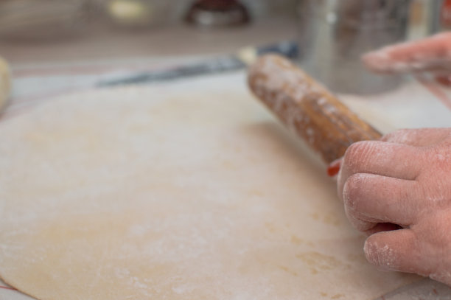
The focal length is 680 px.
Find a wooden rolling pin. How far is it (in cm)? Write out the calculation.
Pixel: (306, 107)
Opposite edges: (252, 65), (355, 141)
Apparent size = √((355 − 252)² + (141 − 65)²) = 128 px
True size ≈ 11.0 cm
Depth = focal length × true size ÷ apparent size = 680 × 11.0 ÷ 128 = 58.4 cm
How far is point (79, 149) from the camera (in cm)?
63.2
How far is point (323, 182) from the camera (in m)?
0.58
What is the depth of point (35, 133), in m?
0.66
